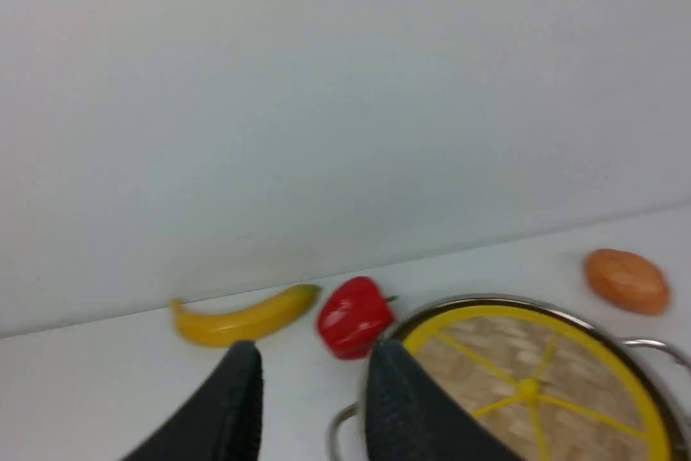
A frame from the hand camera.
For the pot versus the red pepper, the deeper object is the red pepper.
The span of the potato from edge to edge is 60 millimetres.
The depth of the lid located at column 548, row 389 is 486 millimetres.
